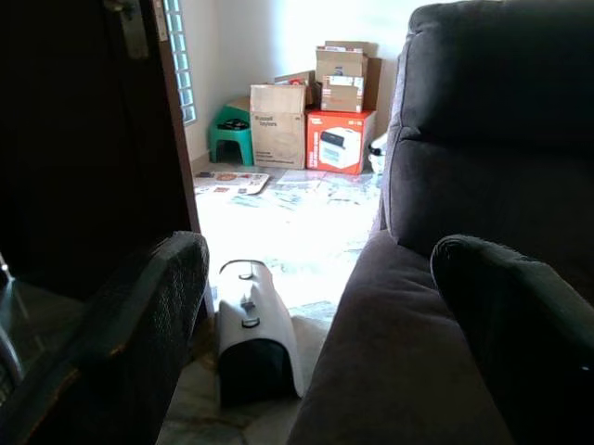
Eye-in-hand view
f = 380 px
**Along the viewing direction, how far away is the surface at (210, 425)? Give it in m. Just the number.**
0.944

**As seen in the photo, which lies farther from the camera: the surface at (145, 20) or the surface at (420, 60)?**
surface at (145, 20)

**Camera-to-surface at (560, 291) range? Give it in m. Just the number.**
0.066

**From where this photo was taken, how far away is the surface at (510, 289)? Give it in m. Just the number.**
0.071

